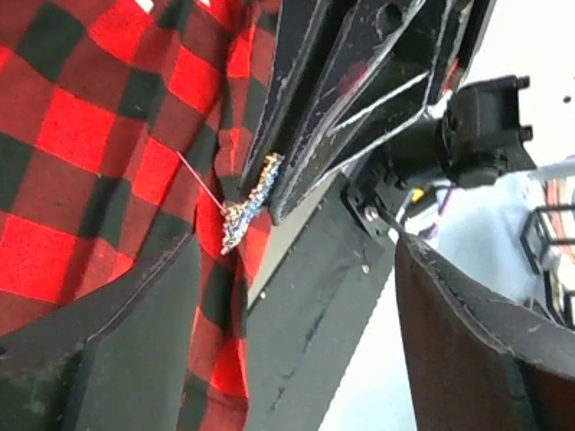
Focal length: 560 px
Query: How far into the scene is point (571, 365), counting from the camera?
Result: Its depth is about 6.6 cm.
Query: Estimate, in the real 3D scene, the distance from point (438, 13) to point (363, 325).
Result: ~37.4 cm
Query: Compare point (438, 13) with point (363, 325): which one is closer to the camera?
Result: Should be point (438, 13).
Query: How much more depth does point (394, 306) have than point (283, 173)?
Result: Estimated 36.6 cm.
